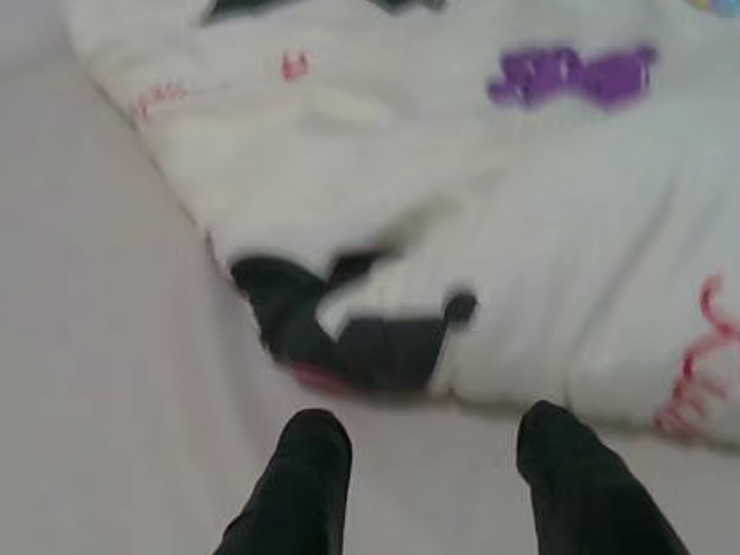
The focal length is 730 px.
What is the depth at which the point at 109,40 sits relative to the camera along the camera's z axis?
0.617 metres

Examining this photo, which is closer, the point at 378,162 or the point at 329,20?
the point at 378,162

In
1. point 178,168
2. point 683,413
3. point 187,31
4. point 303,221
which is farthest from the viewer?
point 187,31

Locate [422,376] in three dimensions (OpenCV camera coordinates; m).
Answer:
(0.025, 0.046, 0.339)

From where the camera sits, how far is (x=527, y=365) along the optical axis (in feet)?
1.044

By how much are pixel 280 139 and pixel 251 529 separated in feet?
1.335

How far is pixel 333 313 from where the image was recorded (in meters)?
0.360

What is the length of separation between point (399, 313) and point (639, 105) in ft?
0.494

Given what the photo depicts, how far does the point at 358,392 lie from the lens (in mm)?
395

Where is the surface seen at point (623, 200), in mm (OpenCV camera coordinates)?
(110, -33, 316)

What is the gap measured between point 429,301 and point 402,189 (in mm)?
101

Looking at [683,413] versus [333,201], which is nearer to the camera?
[683,413]

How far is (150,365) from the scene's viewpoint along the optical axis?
43.6cm

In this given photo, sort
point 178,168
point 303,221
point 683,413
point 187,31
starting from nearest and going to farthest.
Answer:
point 683,413 → point 303,221 → point 178,168 → point 187,31

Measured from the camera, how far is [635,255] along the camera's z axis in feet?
1.008

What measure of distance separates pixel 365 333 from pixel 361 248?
0.201ft

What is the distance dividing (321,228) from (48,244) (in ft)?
0.793

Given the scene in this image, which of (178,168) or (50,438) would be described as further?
(178,168)

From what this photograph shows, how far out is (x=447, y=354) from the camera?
1.075 ft

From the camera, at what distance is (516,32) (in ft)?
1.689

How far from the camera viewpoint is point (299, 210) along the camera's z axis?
416mm

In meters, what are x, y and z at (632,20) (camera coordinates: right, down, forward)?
(0.179, -0.175, 0.507)

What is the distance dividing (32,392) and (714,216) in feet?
1.268
